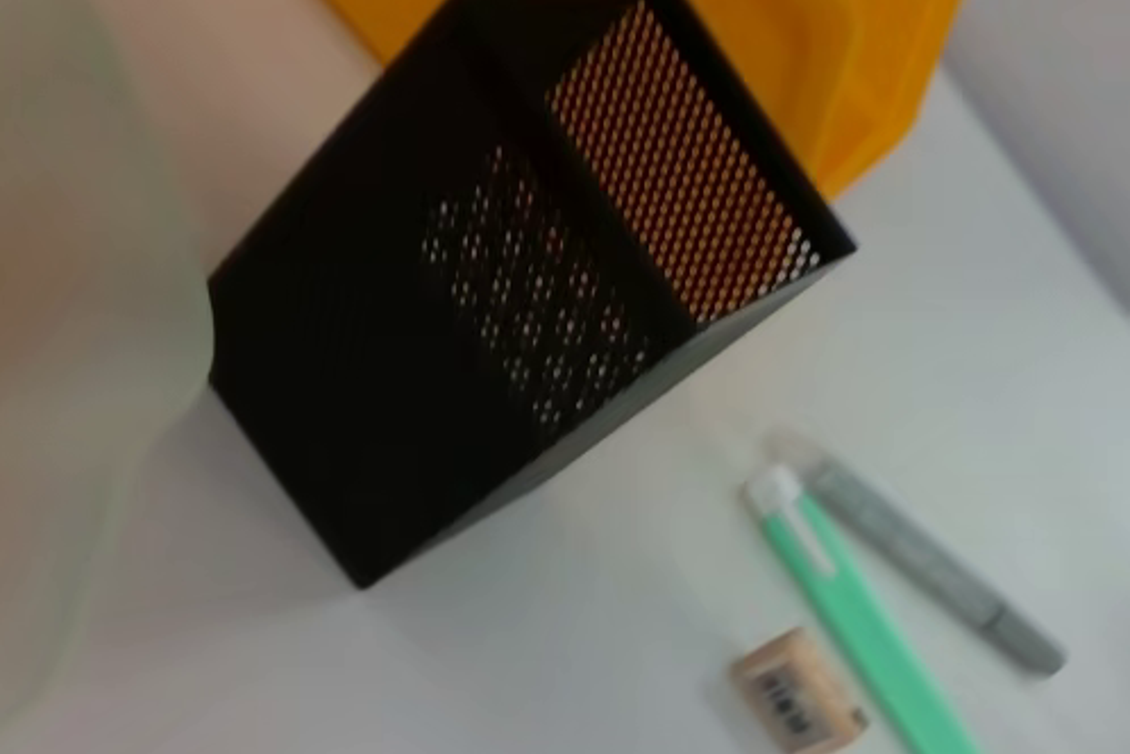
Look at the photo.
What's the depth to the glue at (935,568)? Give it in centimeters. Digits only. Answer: 44.5
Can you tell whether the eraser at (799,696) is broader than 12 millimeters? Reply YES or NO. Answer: YES.
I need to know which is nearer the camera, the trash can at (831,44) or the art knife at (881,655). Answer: trash can
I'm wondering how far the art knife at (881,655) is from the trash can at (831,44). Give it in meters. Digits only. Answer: 0.171
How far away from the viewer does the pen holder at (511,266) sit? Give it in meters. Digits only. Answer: 0.247
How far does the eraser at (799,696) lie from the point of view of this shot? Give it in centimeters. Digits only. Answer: 35.7
